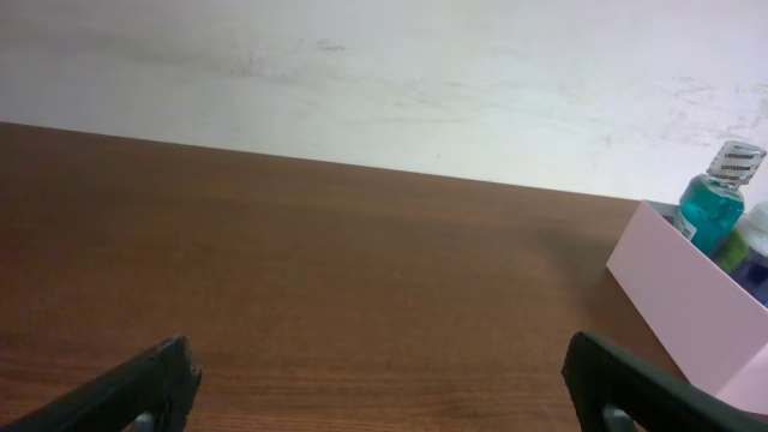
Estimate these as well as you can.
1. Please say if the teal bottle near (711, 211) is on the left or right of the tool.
From what I can see, right.
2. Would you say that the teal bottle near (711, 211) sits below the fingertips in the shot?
No.
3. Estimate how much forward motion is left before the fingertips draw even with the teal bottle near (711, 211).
Estimated 264 millimetres.
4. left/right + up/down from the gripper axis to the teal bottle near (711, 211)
Shift 312 millimetres right and 86 millimetres down.
